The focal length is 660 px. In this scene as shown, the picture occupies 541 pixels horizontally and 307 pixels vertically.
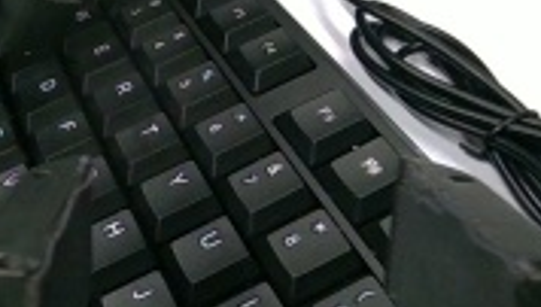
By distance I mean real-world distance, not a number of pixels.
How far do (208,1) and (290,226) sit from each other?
0.277 feet

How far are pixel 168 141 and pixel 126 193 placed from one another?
1.7 centimetres

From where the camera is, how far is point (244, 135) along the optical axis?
6.42 inches

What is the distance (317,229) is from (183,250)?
2.9 cm

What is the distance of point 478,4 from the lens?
217mm

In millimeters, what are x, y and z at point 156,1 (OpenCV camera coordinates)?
(-35, -47, 201)

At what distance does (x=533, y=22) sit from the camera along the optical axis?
20.9 centimetres

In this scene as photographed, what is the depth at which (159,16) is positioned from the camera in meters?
0.196

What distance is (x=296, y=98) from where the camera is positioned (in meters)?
0.174

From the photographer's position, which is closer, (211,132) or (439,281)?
(439,281)

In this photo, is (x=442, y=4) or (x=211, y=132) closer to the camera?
(x=211, y=132)

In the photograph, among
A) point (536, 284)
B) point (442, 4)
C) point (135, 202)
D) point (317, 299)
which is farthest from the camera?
point (442, 4)

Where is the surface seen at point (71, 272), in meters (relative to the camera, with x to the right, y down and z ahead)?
(-0.025, 0.015, 0.080)

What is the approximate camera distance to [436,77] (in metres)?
0.197

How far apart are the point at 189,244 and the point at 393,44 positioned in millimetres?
96

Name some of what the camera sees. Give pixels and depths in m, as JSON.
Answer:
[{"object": "letter keys", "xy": [202, 247], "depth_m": 0.145}]

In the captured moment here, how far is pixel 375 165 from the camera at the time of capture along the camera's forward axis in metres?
0.153

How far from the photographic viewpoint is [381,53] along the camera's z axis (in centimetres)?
19.2
